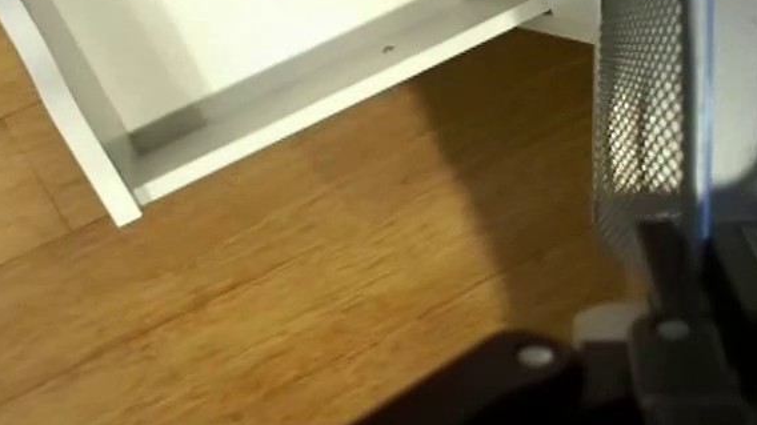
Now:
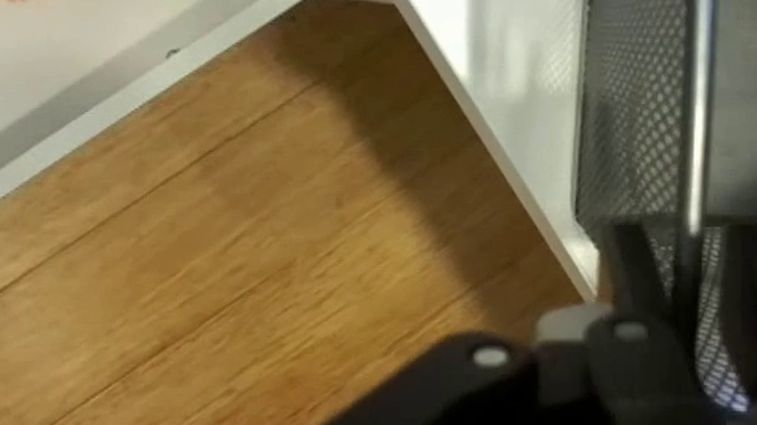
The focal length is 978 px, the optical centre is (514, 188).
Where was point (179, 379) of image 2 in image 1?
[242, 316]
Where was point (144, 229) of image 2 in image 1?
[237, 181]
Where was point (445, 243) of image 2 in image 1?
[485, 230]
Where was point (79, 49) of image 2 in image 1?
[300, 32]
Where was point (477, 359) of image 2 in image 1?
on the gripper
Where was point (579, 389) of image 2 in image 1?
on the gripper
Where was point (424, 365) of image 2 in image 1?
on the gripper
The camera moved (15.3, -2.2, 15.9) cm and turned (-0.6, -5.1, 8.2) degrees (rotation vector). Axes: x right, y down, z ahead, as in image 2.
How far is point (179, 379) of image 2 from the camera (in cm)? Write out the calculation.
In image 1: (242, 316)
Lens distortion: small
Corrected for the turn = (242, 316) rotated by (0.6, 5.1, -8.2) degrees = (353, 334)
Parallax in x = 353 - 179 = 174 px
Pixels from centre = 353 - 514 = -161 px
Depth = (focal length * move right - pixels from centre * move ahead) / parallax = (978 * 15.3 - (-161) * 15.9) / 174 = (14963.4 - (-2559.9)) / 174 = 17523.3 / 174 = 100.7 cm
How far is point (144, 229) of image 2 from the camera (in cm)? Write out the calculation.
In image 1: (237, 181)
Lens distortion: small
Corrected for the turn = (237, 181) rotated by (0.6, 5.1, -8.2) degrees = (330, 204)
Parallax in x = 330 - 144 = 186 px
Pixels from centre = 330 - 514 = -184 px
Depth = (focal length * move right - pixels from centre * move ahead) / parallax = (978 * 15.3 - (-184) * 15.9) / 186 = (14963.4 - (-2925.6)) / 186 = 17889 / 186 = 96.2 cm
